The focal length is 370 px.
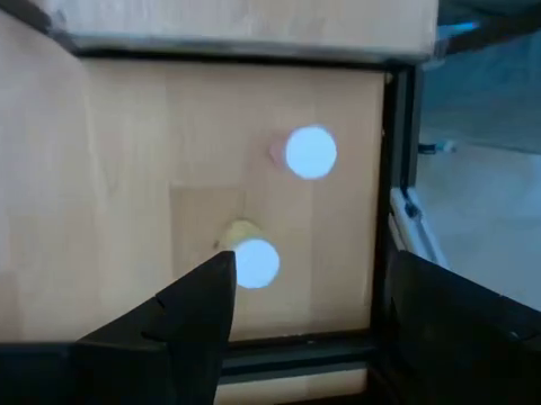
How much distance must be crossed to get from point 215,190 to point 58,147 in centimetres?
9.7

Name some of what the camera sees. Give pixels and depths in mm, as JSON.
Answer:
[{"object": "yellowish-bodied bottle", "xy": [250, 261], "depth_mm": 186}]

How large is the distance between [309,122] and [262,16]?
0.077m

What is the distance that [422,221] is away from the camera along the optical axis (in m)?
0.246

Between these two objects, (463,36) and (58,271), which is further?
(58,271)

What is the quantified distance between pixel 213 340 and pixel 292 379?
21.0cm

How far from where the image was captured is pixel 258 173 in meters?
0.243

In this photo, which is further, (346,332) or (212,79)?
(346,332)

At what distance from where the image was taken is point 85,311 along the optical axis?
23.7 cm

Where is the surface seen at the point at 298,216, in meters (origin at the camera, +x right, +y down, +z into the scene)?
(0.019, 0.010, 0.253)

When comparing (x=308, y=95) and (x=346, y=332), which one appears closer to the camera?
(x=308, y=95)

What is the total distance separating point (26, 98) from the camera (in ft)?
0.694

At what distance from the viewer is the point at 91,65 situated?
215 mm

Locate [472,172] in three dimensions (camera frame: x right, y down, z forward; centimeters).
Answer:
(64.6, -9.5, 114.6)

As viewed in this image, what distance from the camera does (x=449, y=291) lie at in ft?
0.249

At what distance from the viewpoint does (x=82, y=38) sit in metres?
0.177

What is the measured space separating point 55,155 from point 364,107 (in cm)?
19.9

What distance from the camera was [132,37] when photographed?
178mm
